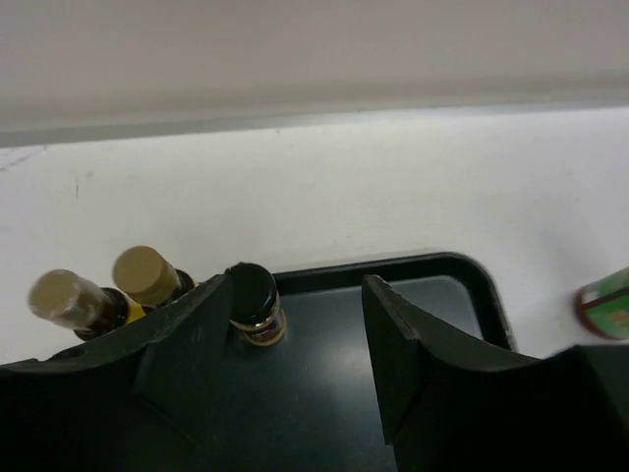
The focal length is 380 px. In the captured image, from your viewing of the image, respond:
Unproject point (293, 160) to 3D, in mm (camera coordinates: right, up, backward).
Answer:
(-16, 89, -424)

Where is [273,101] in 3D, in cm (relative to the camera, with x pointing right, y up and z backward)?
(-4.0, 16.6, -45.4)

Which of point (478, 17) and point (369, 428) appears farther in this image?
point (478, 17)

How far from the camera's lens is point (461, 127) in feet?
1.45

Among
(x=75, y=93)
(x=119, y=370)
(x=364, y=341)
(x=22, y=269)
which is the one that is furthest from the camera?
(x=75, y=93)

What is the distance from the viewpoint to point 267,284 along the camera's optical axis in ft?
0.83

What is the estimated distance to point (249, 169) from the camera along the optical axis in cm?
42.0

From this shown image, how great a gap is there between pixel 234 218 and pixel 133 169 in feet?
0.44

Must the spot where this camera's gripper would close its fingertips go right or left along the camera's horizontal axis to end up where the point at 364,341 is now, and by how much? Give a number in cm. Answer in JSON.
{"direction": "right", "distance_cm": 5.5}

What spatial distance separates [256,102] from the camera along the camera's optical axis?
0.45m

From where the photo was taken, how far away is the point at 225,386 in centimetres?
32.8

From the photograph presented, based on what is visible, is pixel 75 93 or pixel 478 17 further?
pixel 75 93

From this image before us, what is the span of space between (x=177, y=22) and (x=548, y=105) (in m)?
0.42

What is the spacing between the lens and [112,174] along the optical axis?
420 millimetres

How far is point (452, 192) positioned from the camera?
1.329ft

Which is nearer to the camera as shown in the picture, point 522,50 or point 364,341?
point 364,341

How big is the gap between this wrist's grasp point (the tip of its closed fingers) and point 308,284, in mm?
204

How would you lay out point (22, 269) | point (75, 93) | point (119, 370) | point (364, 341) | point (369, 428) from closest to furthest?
point (119, 370), point (369, 428), point (364, 341), point (22, 269), point (75, 93)

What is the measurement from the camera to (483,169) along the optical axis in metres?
0.42

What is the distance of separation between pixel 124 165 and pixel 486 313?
402mm

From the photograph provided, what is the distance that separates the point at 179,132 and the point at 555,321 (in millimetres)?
437

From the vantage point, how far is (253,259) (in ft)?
1.23

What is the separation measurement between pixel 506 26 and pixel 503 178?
148mm

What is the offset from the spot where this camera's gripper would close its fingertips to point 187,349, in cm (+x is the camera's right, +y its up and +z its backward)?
(-2.6, -1.1, 5.1)

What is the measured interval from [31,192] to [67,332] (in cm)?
17.1

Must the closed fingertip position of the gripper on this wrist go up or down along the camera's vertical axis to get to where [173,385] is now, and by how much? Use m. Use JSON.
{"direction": "down", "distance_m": 0.017}

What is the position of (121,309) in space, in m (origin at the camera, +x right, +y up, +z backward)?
(-0.120, -0.044, -0.245)
